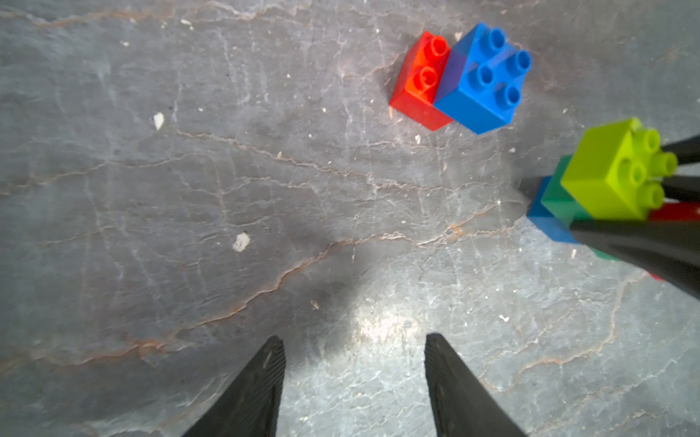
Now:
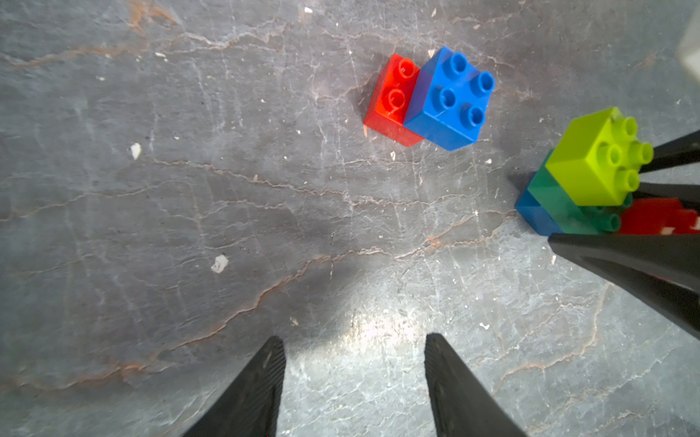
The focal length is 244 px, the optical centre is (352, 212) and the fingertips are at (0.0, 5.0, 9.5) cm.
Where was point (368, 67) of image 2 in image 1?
[395, 47]
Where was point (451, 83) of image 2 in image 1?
[487, 61]
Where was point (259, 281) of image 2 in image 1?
[280, 262]
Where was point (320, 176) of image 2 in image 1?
[344, 156]
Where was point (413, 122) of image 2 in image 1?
[444, 102]
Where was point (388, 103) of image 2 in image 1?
[419, 82]
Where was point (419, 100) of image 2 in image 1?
[452, 78]
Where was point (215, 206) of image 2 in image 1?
[238, 182]
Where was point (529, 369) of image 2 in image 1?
[547, 364]
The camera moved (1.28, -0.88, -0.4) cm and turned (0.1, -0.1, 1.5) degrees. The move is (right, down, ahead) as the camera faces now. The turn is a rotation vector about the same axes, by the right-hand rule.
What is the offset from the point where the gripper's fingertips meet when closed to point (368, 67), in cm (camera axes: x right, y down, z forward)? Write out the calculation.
Same point in image 1: (395, 47)
Lens distortion: small
With the camera's turn undone = (395, 47) rotated by (-0.1, 0.1, -1.5) degrees = (391, 46)
Shift in x = 391 − 368 = 23 px
Pixels from centre = 391 − 352 = 39 px
Depth = (focal length × move right − pixels from centre × move ahead) / shift = (244 × 1.28 − 39 × (-0.4)) / 23 = (312.32 − (-15.6)) / 23 = 327.92 / 23 = 14.3 cm
Right of the camera ≈ 1.0 cm
Down from the camera ≈ -8.0 cm
From the fingertips = (right, down, depth) − fingertips = (1.0, -8.0, 14.3) − (0.0, 5.0, 9.5) = (1.0, -13.0, 4.8) cm
Would closing now pinch that exact spot? no
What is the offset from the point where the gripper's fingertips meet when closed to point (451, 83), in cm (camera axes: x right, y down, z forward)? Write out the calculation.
Same point in image 1: (487, 61)
Lens distortion: small
With the camera's turn undone = (487, 61) rotated by (-0.1, 0.1, -1.5) degrees = (483, 58)
Shift in x = 483 − 451 = 32 px
Pixels from centre = 483 − 352 = 131 px
Depth = (focal length × move right − pixels from centre × move ahead) / shift = (244 × 1.28 − 131 × (-0.4)) / 32 = (312.32 − (-52.4)) / 32 = 364.72 / 32 = 11.4 cm
Right of the camera ≈ 4.6 cm
Down from the camera ≈ -5.6 cm
From the fingertips = (right, down, depth) − fingertips = (4.6, -5.6, 11.4) − (0.0, 5.0, 9.5) = (4.6, -10.6, 1.9) cm
Would closing now pinch that exact spot? no
